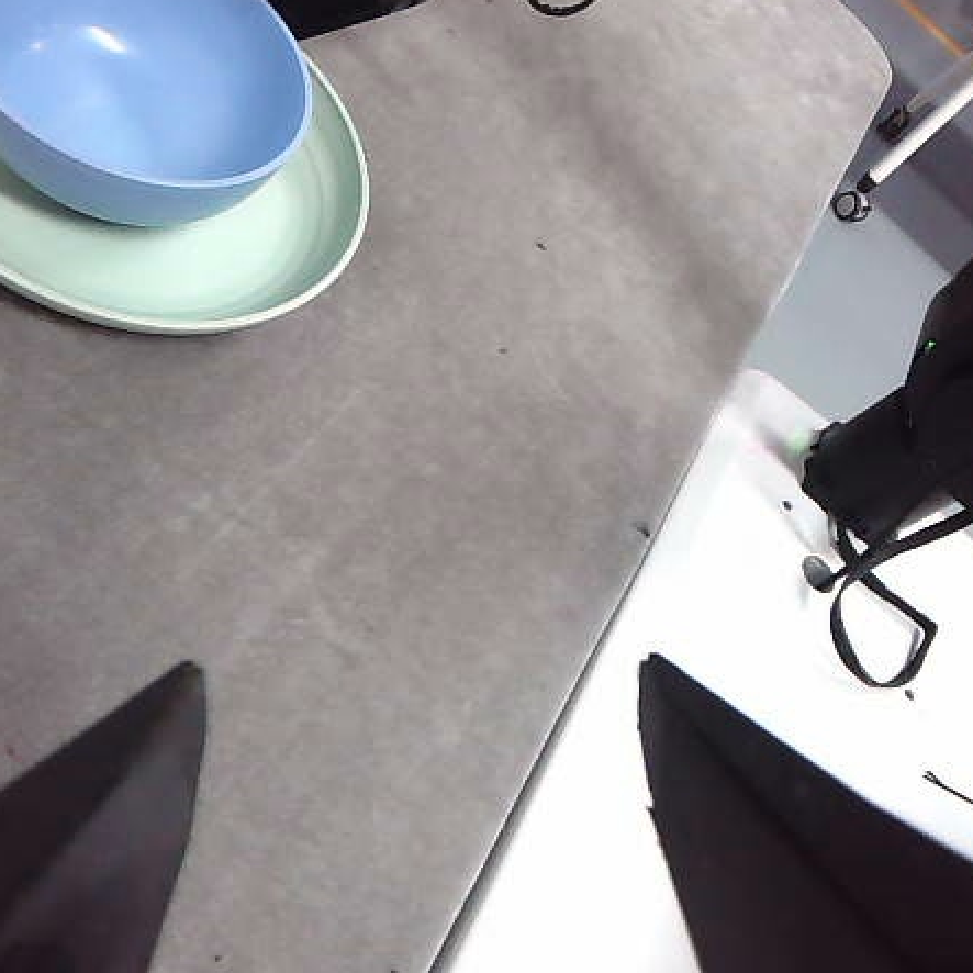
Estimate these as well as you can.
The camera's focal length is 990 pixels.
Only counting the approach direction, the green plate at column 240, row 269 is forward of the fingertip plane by 31.1 centimetres.
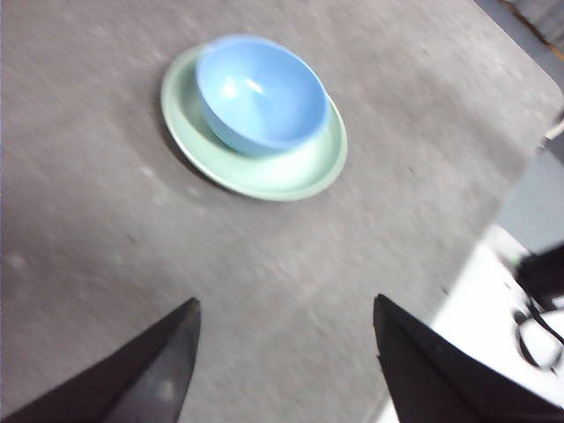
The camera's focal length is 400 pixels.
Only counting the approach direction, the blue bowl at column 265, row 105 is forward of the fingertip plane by 35.9 centimetres.
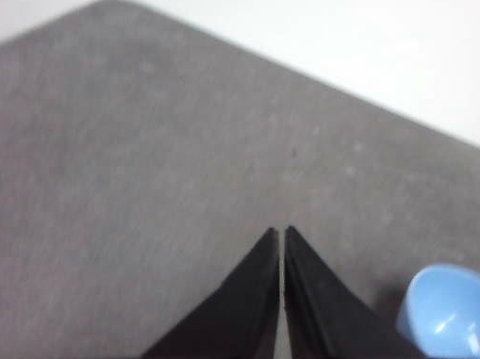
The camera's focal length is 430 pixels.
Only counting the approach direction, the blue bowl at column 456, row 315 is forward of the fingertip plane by 17.2 centimetres.
